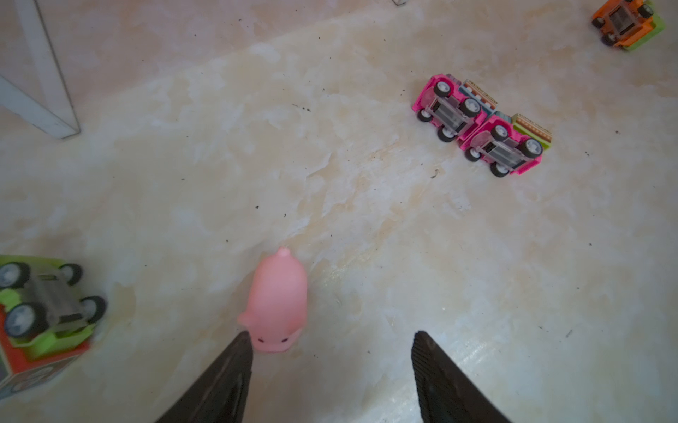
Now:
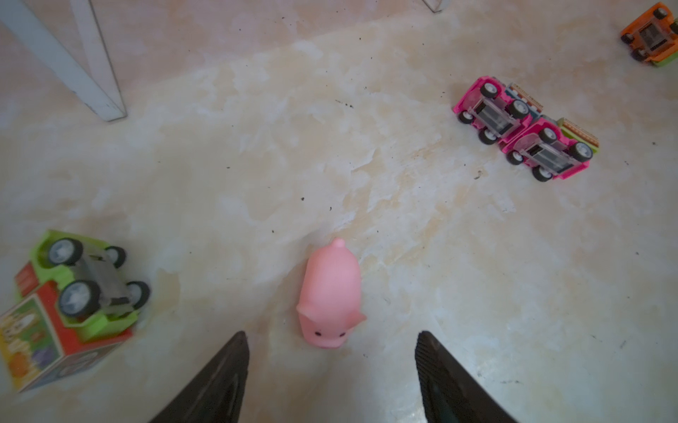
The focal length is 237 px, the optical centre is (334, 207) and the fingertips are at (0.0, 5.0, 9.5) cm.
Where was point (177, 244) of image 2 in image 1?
[133, 258]
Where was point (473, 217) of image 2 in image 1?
[427, 216]
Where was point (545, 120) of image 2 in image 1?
[497, 118]
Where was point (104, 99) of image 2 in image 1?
[51, 118]
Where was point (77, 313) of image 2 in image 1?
[23, 334]
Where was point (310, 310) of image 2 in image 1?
[251, 319]
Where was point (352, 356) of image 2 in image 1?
[302, 357]
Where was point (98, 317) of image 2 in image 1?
[46, 335]
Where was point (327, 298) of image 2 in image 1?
[268, 307]
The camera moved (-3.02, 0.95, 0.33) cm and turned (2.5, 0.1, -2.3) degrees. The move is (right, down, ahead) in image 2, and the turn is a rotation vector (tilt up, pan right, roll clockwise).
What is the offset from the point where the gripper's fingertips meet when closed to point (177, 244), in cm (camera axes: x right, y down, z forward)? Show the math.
In image 1: (133, 258)
Lens distortion: small
Corrected for the turn = (133, 258) rotated by (-2.5, -0.1, 2.3) degrees = (128, 261)
Shift in x = 128 − 177 = -49 px
Pixels from centre = 128 − 334 = -206 px
Depth = (focal length × move right − pixels from centre × move ahead) / shift = (237 × (-3.02) − (-206) × 0.33) / (-49) = (-715.74 − (-67.98)) / (-49) = -647.76 / (-49) = 13.2 cm
Right of the camera = (x − centre x) × depth / focal length = (177 − 334) × 13.2 / 237 = -8.7 cm
Down from the camera = (y − centre y) × depth / focal length = (244 − 207) × 13.2 / 237 = 2.1 cm
From the fingertips = (right, down, depth) − fingertips = (-8.7, 2.1, 13.2) − (0.0, 5.0, 9.5) = (-8.7, -2.9, 3.7) cm
Would the fingertips close on that exact spot? no
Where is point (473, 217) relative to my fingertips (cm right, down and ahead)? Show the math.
In image 1: (427, 216)
Lens distortion: small
Corrected for the turn = (427, 216) rotated by (-2.5, -0.1, 2.3) degrees = (426, 230)
Shift in x = 426 − 473 = -47 px
Pixels from centre = 426 − 334 = 92 px
Depth = (focal length × move right − pixels from centre × move ahead) / shift = (237 × (-3.02) − 92 × 0.33) / (-47) = (-715.74 − 30.36) / (-47) = -746.1 / (-47) = 15.9 cm
Right of the camera = (x − centre x) × depth / focal length = (473 − 334) × 15.9 / 237 = 9.3 cm
Down from the camera = (y − centre y) × depth / focal length = (217 − 207) × 15.9 / 237 = 0.7 cm
From the fingertips = (right, down, depth) − fingertips = (9.3, 0.7, 15.9) − (0.0, 5.0, 9.5) = (9.3, -4.3, 6.4) cm
Would the fingertips close on that exact spot? no
